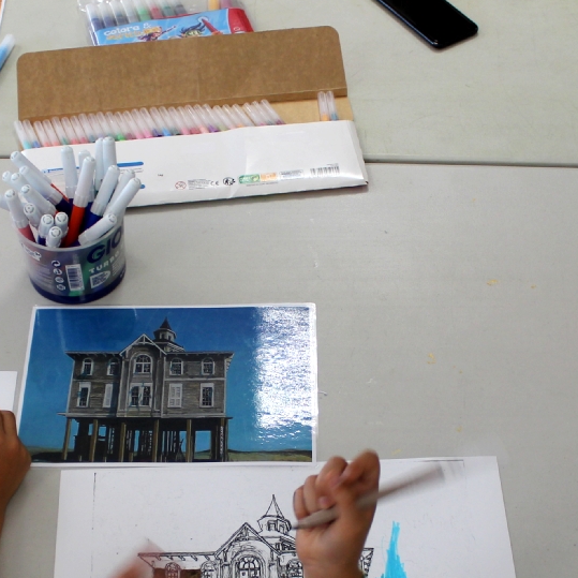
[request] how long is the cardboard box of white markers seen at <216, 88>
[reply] roughly 0.37 m
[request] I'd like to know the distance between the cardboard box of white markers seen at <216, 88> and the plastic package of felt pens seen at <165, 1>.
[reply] roughly 0.16 m
